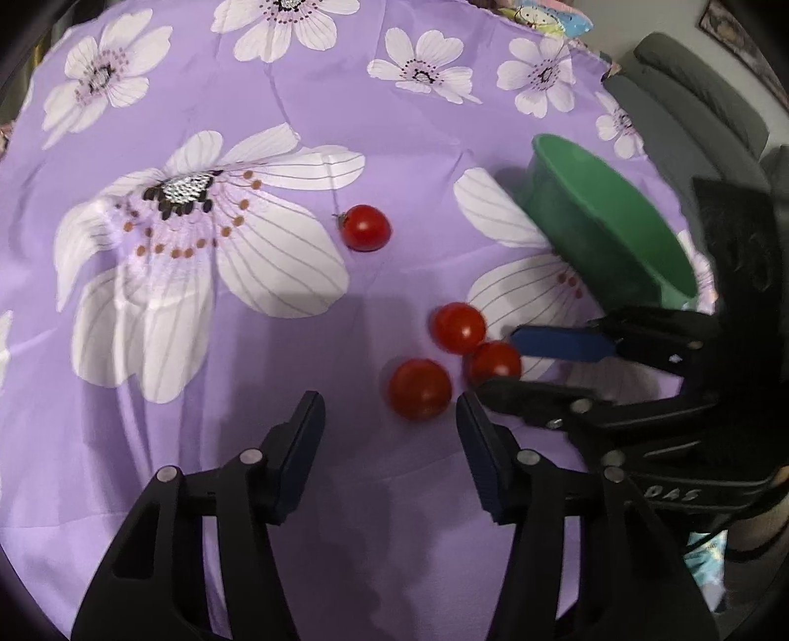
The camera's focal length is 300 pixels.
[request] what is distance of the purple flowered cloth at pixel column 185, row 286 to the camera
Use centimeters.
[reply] approx. 13.4 centimeters
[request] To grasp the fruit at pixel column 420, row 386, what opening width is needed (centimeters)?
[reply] approx. 2.8 centimeters
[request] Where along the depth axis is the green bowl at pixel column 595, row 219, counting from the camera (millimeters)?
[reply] approx. 147 millimeters
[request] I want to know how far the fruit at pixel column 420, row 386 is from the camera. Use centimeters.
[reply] approx. 12.4 centimeters
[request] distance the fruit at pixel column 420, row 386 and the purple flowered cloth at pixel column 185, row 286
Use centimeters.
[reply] approx. 13.3 centimeters
